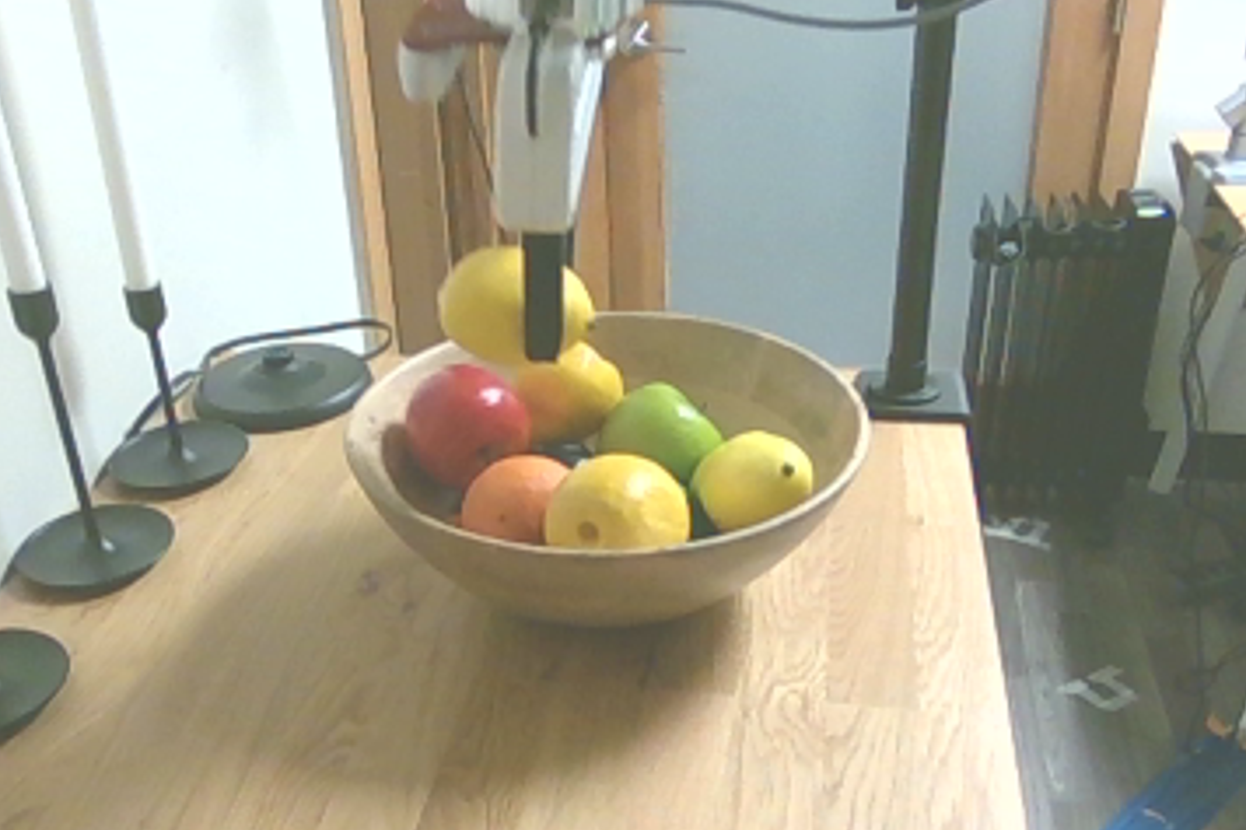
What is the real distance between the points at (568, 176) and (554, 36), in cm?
7.3
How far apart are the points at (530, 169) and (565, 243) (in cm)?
8.2
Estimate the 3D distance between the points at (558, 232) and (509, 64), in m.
0.104
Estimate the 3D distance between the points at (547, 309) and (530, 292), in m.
0.014
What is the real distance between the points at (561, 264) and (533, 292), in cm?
2.4
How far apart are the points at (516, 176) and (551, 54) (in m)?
0.057
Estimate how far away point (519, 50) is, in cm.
63.2
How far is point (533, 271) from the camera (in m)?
0.719
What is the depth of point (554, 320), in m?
0.740
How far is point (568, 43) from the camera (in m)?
0.640
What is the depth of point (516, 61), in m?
0.621
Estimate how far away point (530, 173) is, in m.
0.628
